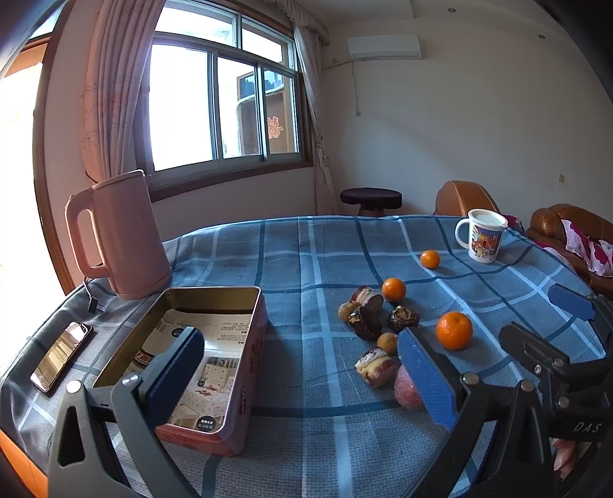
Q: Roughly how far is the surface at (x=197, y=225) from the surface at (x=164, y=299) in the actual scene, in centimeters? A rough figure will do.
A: 110 centimeters
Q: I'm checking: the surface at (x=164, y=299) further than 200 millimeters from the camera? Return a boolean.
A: True
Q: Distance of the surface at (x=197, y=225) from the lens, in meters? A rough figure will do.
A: 1.27 meters
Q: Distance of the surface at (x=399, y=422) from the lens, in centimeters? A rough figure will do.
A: 15 centimeters
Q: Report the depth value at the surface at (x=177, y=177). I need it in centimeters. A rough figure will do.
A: 114 centimeters
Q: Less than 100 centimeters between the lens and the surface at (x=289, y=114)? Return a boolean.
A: False
